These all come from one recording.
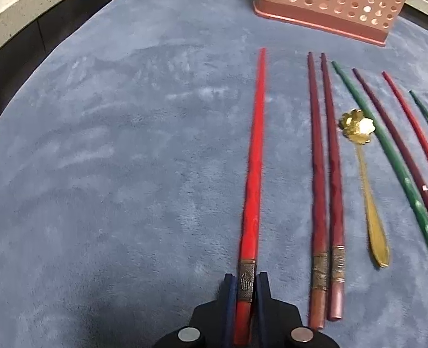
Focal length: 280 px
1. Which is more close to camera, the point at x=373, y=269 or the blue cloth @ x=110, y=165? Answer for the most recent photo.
It looks like the point at x=373, y=269 is nearer.
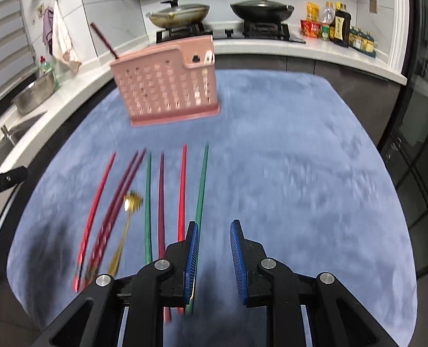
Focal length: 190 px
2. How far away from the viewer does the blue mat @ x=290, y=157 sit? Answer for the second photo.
The camera is 10.6 inches from the blue mat @ x=290, y=157.
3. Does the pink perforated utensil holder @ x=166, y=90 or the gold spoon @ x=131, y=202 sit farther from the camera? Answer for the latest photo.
The pink perforated utensil holder, I'd say.
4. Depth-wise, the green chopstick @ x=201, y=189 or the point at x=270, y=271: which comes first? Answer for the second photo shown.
The point at x=270, y=271 is the nearer one.
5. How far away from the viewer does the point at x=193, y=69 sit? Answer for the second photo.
The point at x=193, y=69 sits about 11.4 inches away.
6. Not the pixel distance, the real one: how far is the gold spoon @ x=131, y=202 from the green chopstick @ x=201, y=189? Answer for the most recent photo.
Estimated: 3.6 inches.
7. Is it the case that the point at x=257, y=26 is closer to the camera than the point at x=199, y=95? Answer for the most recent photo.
No
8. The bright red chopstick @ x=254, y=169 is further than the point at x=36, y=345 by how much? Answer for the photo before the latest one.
Around 2.4 inches, I think.
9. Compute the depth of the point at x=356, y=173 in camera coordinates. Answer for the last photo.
Maybe 9.3 inches.
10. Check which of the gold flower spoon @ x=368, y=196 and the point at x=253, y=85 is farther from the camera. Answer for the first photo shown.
My answer is the point at x=253, y=85.
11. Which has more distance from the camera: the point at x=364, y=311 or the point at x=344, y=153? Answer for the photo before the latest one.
The point at x=344, y=153 sits farther back.
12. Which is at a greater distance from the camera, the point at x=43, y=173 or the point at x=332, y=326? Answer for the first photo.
The point at x=43, y=173.
